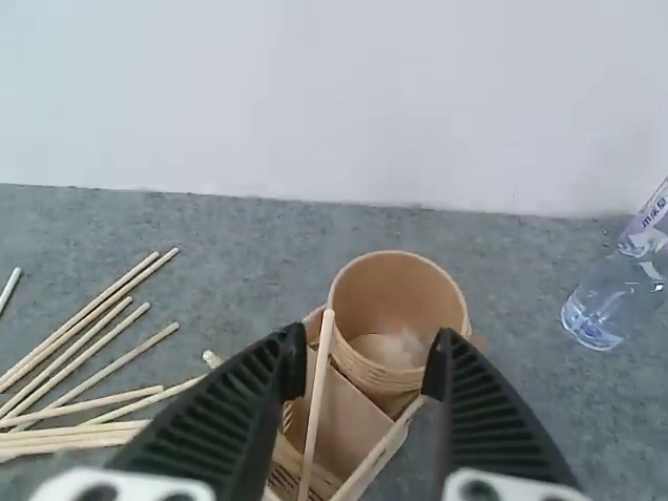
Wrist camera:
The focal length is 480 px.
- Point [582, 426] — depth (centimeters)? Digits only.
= 40.1
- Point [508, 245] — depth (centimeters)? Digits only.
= 53.1
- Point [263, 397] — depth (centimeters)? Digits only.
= 9.9
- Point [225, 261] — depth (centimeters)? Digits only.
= 48.4
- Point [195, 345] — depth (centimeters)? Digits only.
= 42.0
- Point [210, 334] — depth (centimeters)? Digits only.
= 42.8
